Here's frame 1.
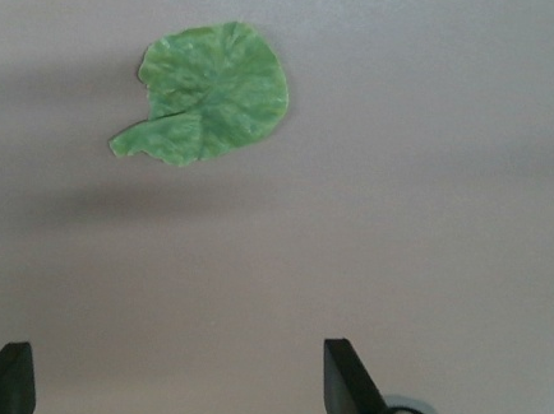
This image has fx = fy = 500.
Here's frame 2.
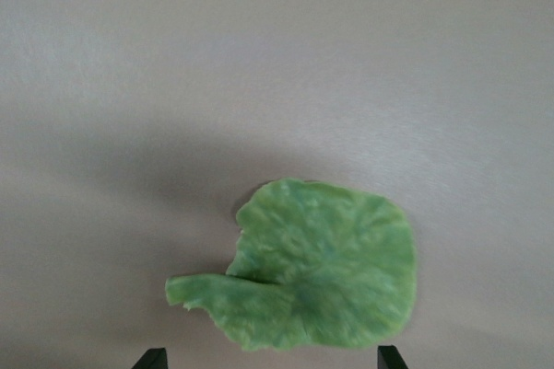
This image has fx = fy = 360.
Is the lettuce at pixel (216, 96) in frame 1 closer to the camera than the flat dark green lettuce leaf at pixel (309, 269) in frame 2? No.
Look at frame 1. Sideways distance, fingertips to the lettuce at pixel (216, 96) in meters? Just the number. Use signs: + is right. +0.016
